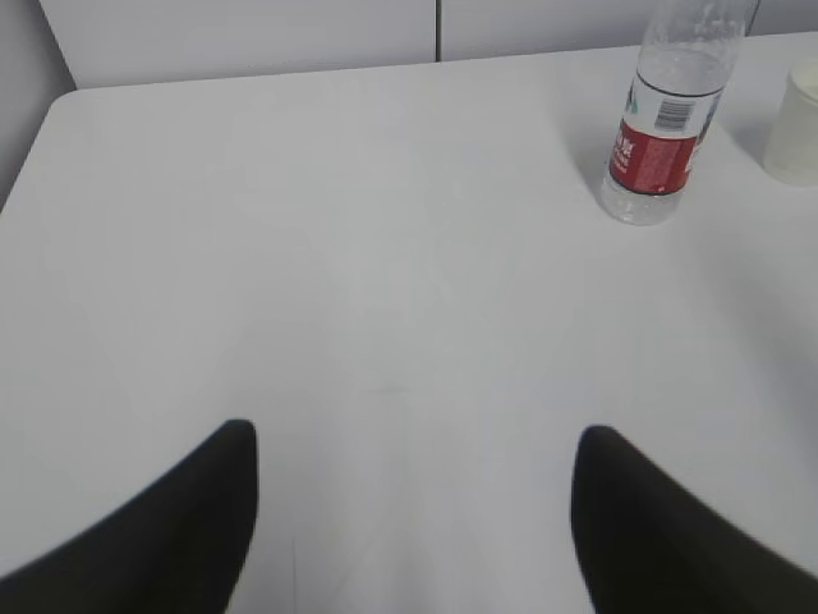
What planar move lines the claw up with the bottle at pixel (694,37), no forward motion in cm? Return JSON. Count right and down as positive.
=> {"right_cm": 17.5, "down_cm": -7.5}
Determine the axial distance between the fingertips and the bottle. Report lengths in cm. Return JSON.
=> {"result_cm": 32.7}
